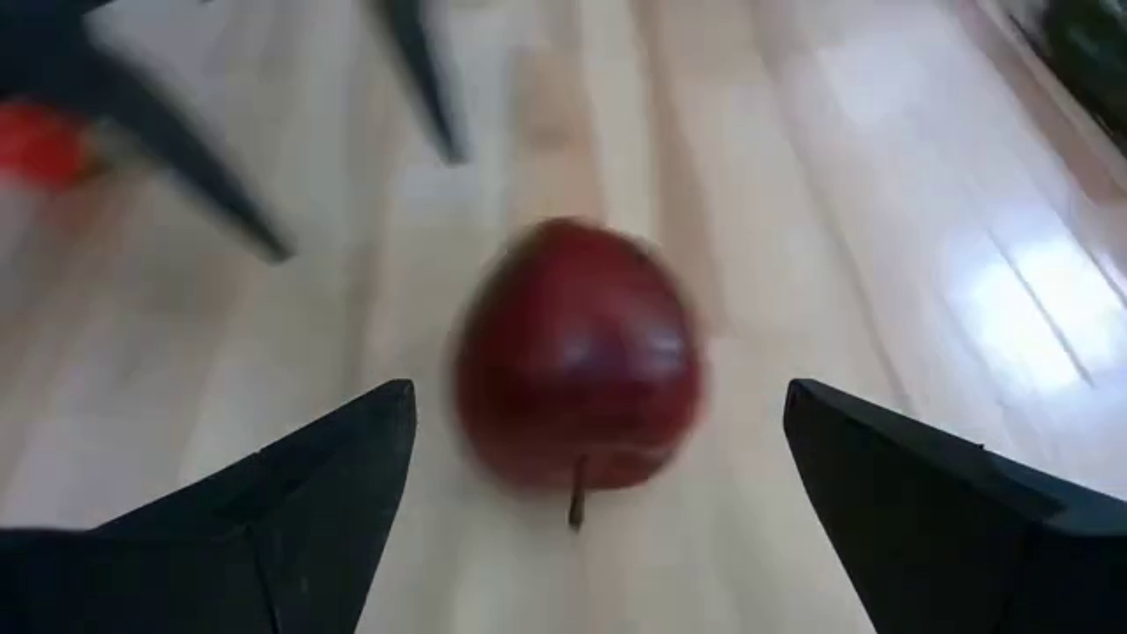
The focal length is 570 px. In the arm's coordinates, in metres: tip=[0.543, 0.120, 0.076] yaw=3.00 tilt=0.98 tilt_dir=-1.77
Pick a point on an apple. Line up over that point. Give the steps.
Apple: pixel (580, 360)
Going straight down, the gripper lands at: (588, 485)
Offset right in the image ≈ -0.005 m
Offset up in the image ≈ 0.019 m
Image right, in the arm's axes = (cos(yaw), sin(yaw)) = (cos(3.00), sin(3.00)) = (-0.990, 0.141)
Image up, in the arm's axes = (-sin(yaw), cos(yaw)) = (-0.141, -0.990)
Move = offset right × image right + offset up × image up = -0.005 × (-0.990, 0.141) + 0.019 × (-0.141, -0.990) = (0.002, -0.020) m
Goal = tip + move = (0.543, 0.120) + (0.002, -0.020) = (0.545, 0.100) m
Distance to move = √(0.002² + (-0.020)²) = 0.02010 m
Lined up already (within 0.02 m)? 0.02010 ≥ 0.02, so no
